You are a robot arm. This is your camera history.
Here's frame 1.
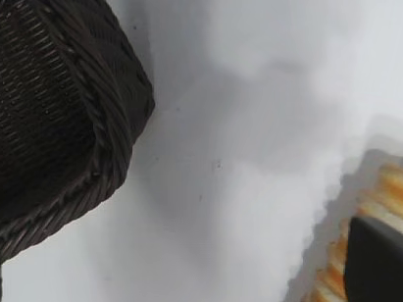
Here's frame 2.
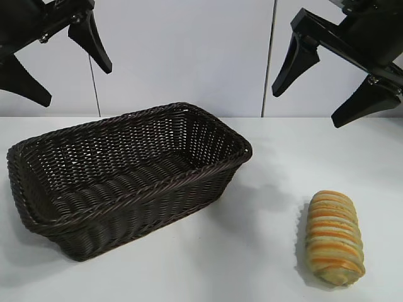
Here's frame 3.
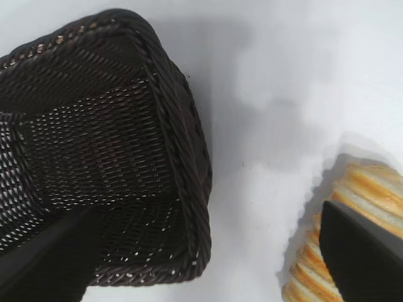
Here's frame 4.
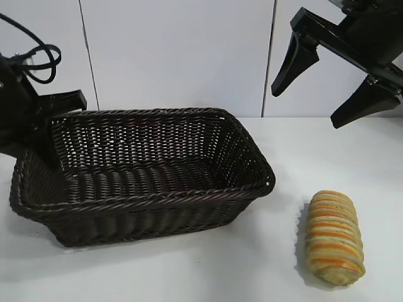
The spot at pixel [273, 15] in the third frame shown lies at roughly 311 millimetres from the camera.
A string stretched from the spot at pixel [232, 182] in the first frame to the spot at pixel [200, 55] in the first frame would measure 87 millimetres.
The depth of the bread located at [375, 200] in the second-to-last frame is 247 millimetres.
